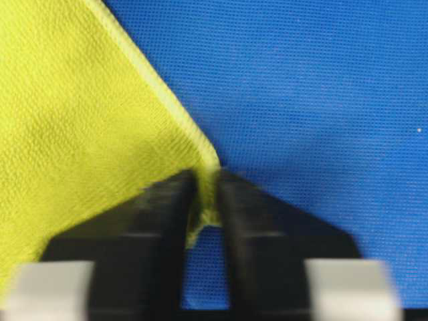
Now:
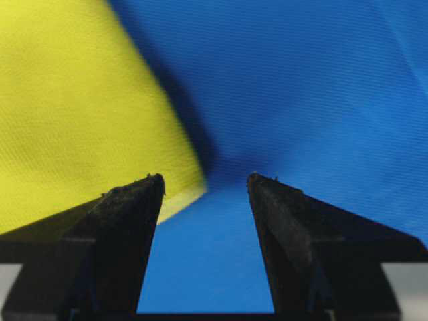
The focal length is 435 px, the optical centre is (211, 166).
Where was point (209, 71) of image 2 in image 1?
out of view
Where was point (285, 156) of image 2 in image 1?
out of view
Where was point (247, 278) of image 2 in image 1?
out of view
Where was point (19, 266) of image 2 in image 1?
on the gripper
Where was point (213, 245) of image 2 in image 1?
out of view
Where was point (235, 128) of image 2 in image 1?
out of view
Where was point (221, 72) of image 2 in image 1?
out of view
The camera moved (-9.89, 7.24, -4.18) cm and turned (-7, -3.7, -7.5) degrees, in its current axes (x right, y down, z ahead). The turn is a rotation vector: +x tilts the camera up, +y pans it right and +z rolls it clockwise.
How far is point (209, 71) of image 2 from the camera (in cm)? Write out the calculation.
Match in image 1: out of view, so can't triangulate
Depth by eye ≈ 19.9 cm
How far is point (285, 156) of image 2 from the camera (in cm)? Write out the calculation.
Match in image 1: out of view, so can't triangulate
Depth by eye ≈ 20.3 cm
